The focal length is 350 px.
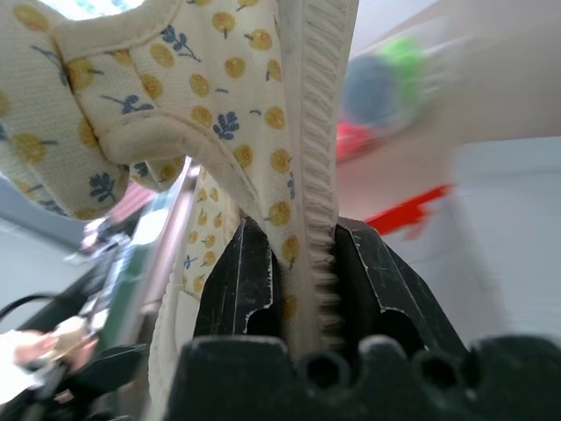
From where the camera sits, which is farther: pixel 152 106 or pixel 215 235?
pixel 215 235

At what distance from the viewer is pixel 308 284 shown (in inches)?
2.91

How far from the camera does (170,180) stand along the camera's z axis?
0.082 metres

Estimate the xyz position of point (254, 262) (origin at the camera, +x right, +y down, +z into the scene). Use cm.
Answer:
(-0.4, 1.0, 6.7)

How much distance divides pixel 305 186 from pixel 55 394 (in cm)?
22.5

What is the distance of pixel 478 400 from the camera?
5.0 cm

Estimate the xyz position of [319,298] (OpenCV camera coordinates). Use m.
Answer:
(0.009, 0.019, 0.074)

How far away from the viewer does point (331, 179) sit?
0.269 feet

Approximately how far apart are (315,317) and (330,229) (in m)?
0.020

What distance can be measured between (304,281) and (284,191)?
0.019 metres

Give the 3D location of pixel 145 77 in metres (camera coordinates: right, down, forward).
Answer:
(-0.026, -0.026, 0.068)

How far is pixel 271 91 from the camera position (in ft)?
0.262

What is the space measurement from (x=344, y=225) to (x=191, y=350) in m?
0.042

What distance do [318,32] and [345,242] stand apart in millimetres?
53

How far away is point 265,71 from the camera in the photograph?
81 millimetres

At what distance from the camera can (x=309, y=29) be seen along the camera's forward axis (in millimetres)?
86

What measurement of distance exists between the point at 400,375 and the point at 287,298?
0.026 metres

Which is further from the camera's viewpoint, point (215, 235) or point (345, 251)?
point (215, 235)

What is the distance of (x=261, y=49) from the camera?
82 millimetres

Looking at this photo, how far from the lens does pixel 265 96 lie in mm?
79

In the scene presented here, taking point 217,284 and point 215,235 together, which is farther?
point 215,235
